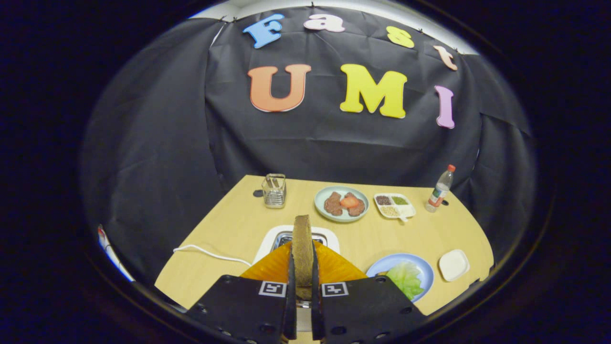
[request] What depth does the camera see the point at [311, 92] at, in inches? Tell me briefly.
[reply] Depth: 25.8in.
[request] Give a pixel on a compartment dish, and its distance along the optical axis in inches.
[reply] [394, 206], 20.8in
[request] Could you estimate how far the point at [407, 185] is from the camera, in inches? Tell me briefly.
[reply] Roughly 32.3in from the viewpoint.
